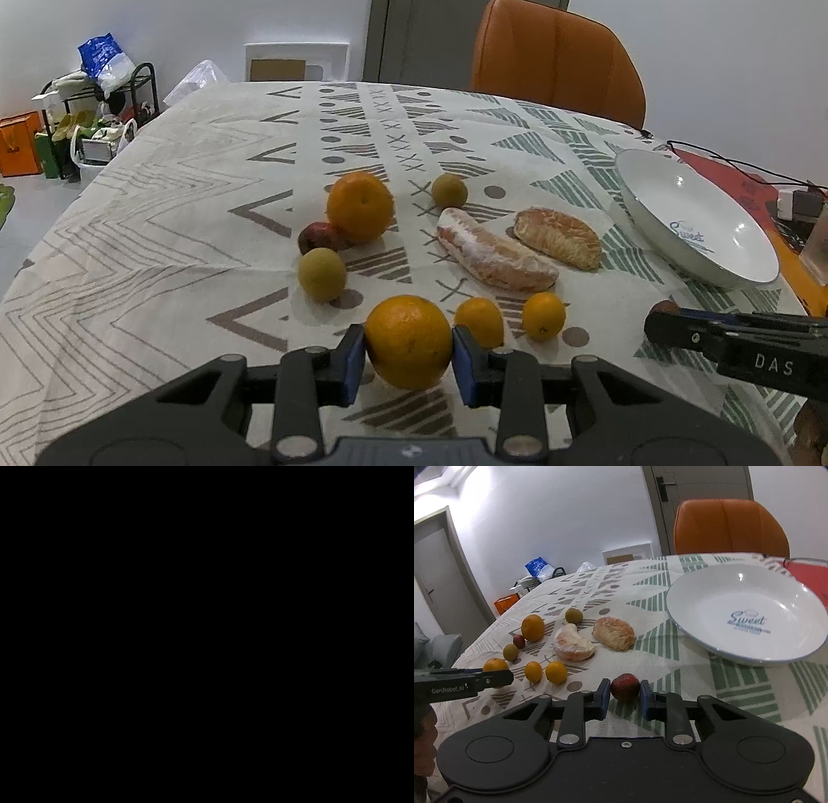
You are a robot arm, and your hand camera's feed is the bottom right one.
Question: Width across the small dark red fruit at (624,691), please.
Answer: 2.3 centimetres

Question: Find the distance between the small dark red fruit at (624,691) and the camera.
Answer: 14.2 centimetres

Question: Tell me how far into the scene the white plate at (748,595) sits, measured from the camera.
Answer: 23.7 centimetres

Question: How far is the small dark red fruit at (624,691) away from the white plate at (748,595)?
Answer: 22.6 centimetres

